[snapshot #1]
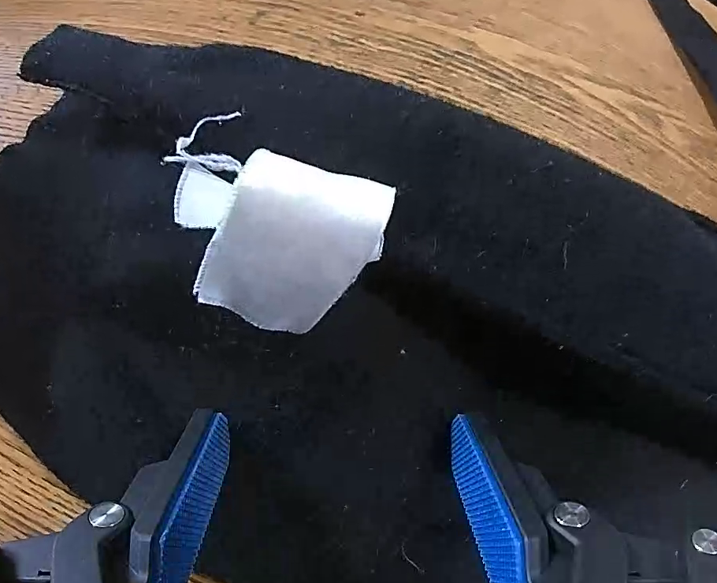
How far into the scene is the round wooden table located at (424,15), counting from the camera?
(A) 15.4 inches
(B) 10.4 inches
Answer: B
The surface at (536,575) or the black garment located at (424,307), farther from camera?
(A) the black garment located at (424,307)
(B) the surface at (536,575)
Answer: A
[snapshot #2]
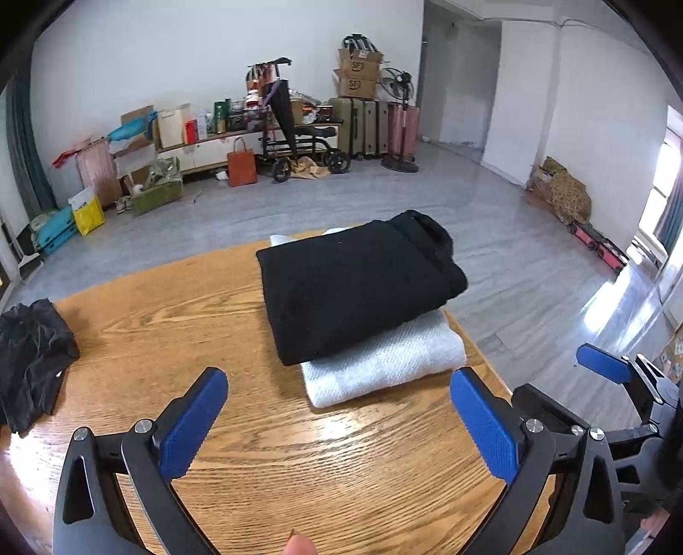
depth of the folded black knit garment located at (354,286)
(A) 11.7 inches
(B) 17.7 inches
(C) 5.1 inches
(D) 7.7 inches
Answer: A
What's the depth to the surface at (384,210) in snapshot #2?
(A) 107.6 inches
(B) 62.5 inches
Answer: B
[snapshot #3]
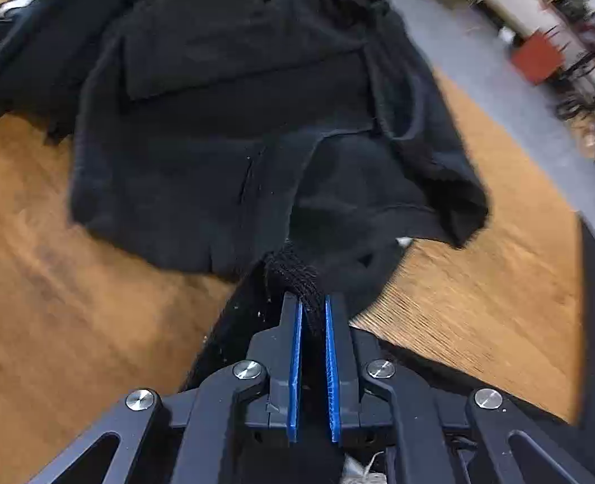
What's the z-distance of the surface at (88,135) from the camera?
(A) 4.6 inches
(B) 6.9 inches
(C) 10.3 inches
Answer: B
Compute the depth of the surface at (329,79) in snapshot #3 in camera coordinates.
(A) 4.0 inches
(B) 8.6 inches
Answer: B
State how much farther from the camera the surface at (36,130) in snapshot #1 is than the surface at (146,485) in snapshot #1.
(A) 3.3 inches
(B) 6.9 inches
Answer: A
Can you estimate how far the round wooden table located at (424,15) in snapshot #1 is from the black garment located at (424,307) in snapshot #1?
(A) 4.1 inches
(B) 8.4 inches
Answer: B
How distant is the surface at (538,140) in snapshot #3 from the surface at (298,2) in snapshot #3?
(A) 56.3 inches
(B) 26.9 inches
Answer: A
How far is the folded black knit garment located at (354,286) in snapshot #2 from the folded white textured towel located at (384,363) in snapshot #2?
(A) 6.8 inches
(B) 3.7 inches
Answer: B
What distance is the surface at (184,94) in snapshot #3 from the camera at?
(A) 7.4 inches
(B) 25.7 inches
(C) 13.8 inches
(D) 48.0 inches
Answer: A
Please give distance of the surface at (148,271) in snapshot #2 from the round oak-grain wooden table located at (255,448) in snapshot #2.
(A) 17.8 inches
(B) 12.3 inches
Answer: A
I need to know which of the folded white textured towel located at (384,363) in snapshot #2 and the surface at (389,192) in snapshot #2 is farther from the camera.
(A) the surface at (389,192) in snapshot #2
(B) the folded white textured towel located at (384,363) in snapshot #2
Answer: A
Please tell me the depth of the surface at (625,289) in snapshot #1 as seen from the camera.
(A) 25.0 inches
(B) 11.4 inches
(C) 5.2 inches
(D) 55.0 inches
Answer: C
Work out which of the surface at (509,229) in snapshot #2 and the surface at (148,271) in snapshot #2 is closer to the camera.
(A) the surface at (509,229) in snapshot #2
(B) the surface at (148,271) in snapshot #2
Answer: B
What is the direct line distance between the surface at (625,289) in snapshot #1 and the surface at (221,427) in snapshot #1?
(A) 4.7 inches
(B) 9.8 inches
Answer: A
